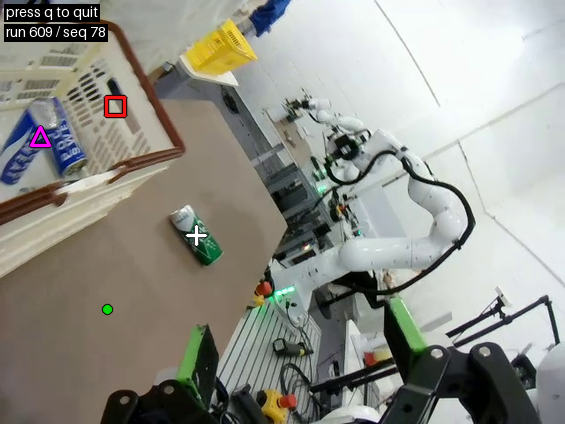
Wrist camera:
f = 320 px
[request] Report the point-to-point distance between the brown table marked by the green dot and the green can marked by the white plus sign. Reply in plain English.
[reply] Approximately 26.9 centimeters.
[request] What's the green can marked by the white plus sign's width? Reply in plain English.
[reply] The green can marked by the white plus sign: about 5.3 centimeters.
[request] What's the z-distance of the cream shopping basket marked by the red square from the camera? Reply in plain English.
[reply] Approximately 42.2 centimeters.
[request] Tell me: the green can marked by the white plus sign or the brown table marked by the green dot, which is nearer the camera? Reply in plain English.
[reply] Pretty sure it's the brown table.
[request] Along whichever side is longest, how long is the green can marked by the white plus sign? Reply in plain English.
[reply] About 13.5 centimeters, I think.
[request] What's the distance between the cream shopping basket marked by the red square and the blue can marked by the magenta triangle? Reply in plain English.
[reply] 14.9 centimeters
